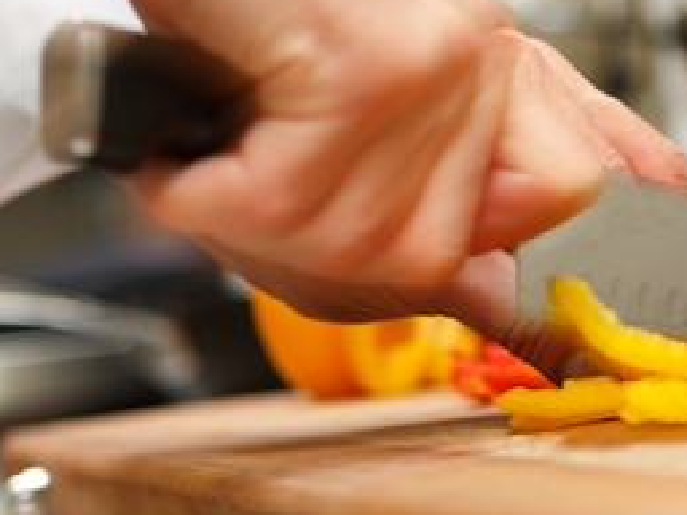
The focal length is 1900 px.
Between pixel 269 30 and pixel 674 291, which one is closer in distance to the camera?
pixel 269 30

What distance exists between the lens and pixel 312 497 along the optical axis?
0.49m

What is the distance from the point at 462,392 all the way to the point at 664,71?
3.07 ft

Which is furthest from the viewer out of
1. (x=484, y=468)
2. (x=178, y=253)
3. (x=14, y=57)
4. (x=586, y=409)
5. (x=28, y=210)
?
(x=28, y=210)

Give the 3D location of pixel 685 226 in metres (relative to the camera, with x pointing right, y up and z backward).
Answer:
(0.12, 0.01, -0.64)

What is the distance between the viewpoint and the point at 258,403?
1.00 metres

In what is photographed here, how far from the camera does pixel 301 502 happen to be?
0.49m

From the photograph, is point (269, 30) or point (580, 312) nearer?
point (269, 30)

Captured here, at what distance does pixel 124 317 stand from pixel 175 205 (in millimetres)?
966

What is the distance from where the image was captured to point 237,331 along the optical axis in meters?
1.29

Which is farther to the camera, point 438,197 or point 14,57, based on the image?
point 14,57

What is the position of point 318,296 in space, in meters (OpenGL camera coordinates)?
(-0.01, -0.01, -0.62)

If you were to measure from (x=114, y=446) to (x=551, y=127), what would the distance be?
280 millimetres

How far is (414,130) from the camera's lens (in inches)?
20.3

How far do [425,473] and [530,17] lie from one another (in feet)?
3.53

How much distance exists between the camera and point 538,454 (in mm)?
520

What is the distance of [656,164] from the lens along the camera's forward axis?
2.24ft

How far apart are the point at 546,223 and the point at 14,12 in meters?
0.30

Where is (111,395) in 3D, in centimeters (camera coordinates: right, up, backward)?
(-18, -11, -146)

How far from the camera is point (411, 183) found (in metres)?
0.52

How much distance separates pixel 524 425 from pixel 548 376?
1.5 inches

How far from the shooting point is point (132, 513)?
25.9 inches

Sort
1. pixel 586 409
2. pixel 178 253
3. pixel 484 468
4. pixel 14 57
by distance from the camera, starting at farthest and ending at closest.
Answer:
1. pixel 178 253
2. pixel 14 57
3. pixel 586 409
4. pixel 484 468
